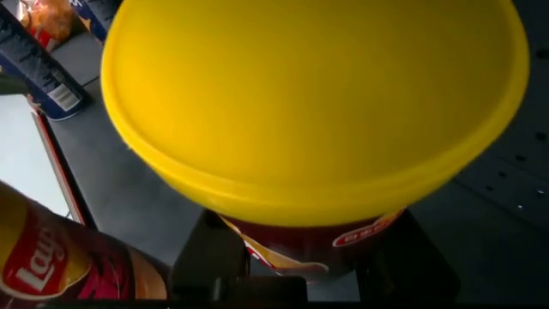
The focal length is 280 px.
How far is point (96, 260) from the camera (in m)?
0.138
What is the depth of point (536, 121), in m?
0.174
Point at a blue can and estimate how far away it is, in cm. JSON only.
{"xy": [27, 63], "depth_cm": 34.8}
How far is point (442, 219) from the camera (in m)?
0.227
